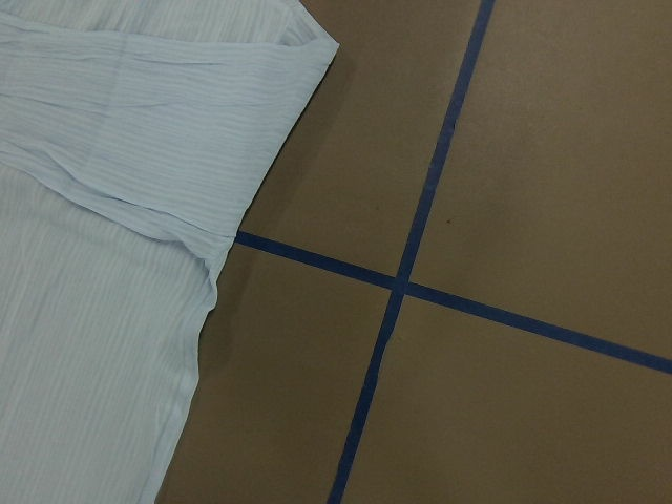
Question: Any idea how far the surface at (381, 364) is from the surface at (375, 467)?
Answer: 3in

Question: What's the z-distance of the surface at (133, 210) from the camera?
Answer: 15in

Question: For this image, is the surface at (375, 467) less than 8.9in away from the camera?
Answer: no

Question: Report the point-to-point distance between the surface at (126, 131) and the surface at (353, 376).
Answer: 10in

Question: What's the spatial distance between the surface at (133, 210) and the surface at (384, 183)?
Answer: 8in

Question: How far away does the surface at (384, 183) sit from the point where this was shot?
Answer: 15in

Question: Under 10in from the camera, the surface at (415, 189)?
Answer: no

